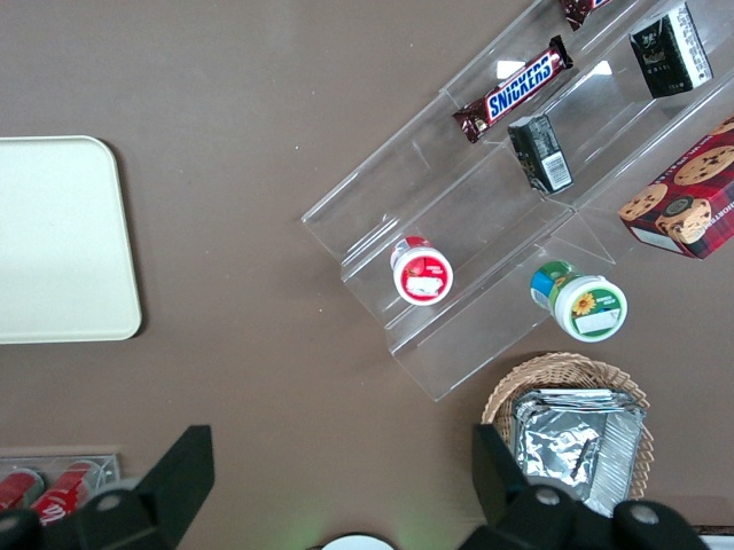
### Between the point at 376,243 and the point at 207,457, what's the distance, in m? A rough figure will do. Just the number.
0.45

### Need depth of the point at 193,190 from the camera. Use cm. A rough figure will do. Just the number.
56

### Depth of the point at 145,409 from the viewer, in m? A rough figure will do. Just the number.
0.64

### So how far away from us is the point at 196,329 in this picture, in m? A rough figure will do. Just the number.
0.61

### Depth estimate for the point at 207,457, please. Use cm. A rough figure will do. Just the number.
14

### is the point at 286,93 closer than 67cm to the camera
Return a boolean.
True

